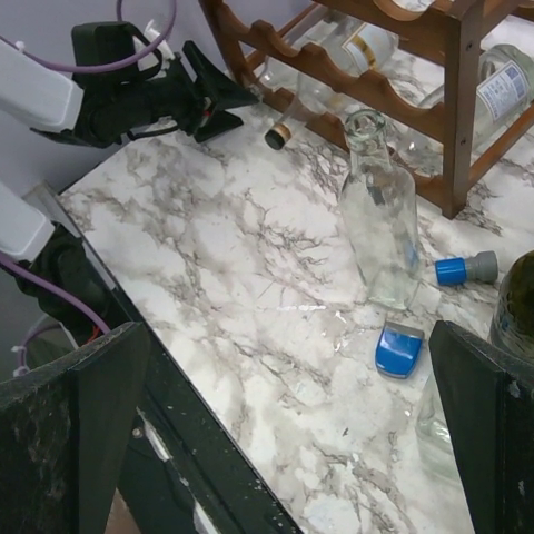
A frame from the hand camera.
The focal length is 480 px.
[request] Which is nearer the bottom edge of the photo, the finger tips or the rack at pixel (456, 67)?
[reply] The finger tips are nearer the bottom of the photo than the rack at pixel (456, 67).
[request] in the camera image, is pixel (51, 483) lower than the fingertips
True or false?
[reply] True.
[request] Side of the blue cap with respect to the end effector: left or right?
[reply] Easy: right.
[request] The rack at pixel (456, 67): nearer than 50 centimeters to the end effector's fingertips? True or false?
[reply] True
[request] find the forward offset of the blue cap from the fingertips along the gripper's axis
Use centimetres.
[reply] Roughly 25.3 centimeters.
